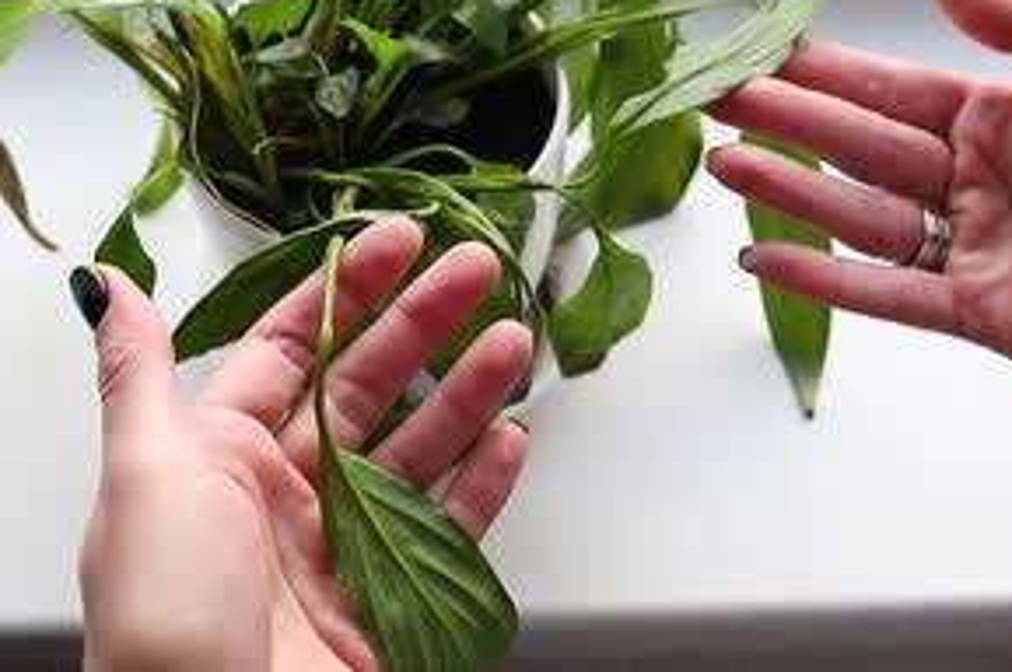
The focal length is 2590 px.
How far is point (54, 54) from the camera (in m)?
1.066
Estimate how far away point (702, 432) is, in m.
0.938
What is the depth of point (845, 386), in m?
0.953
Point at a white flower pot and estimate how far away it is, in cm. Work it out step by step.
Position in the image: (257, 236)
Edge pixels: (187, 183), (558, 201)
Apparent span = sqrt((558 - 187)**2 + (201 - 183)**2) = 371 px
True span ~ 12.1 cm
Distance = focal length * true span / apparent span = 2590 * 12.1 / 371 = 84.5 cm
